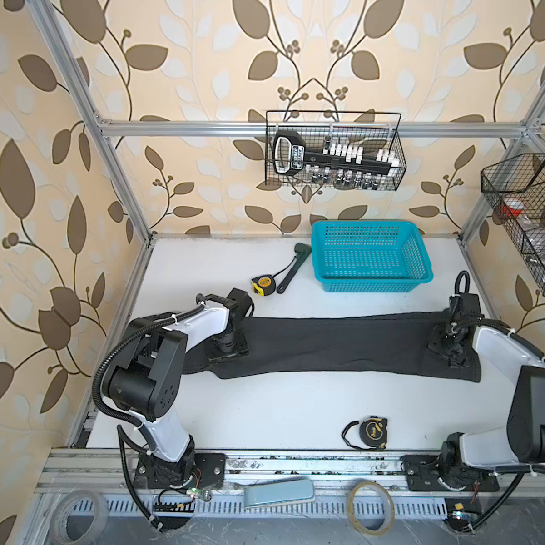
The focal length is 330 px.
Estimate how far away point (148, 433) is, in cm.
56.3
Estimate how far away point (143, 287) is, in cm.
110.2
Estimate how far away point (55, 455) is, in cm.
78.9
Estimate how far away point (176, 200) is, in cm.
115.1
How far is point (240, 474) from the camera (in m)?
0.763
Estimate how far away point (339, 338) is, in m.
0.940
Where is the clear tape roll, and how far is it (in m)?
(59, 515), 0.679 m
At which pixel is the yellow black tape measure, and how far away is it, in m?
(263, 285), 1.058 m
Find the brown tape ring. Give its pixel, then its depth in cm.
(389, 502), 68.2 cm
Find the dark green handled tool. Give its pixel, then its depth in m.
(302, 250), 1.167 m
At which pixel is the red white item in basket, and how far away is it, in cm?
(514, 210), 82.4 cm
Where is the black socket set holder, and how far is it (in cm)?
(325, 163), 87.2 cm
